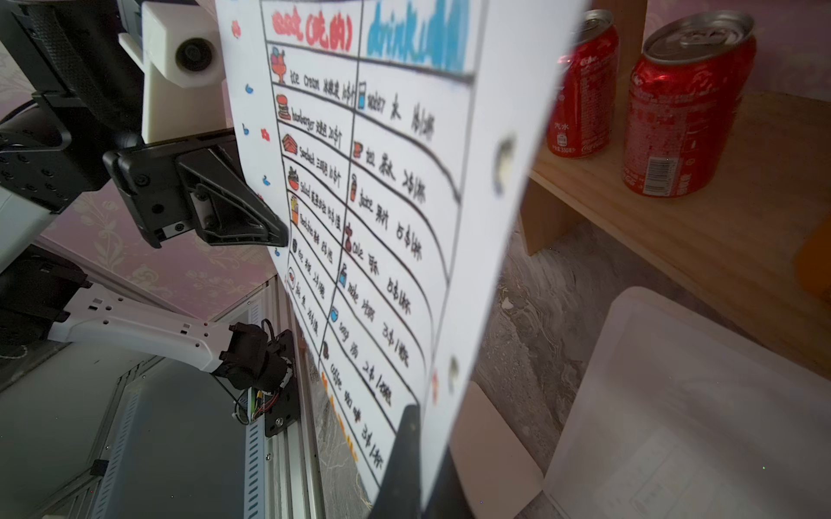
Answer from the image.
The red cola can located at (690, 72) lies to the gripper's right.
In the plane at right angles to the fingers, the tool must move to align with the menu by 0.8cm left and 8.8cm up.
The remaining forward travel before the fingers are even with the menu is 3.0cm.
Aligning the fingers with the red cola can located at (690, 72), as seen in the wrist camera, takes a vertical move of 10.2cm up.
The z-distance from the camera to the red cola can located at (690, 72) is 18.3cm.
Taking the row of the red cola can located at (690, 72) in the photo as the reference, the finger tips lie below it.
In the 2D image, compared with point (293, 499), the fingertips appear higher.
